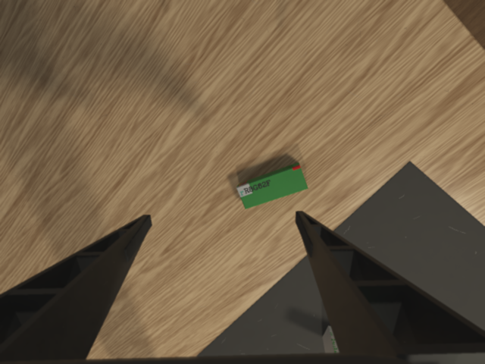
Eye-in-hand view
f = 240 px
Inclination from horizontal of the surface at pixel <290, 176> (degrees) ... 0
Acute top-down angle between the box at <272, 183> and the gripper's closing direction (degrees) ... 21
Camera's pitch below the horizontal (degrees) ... 73
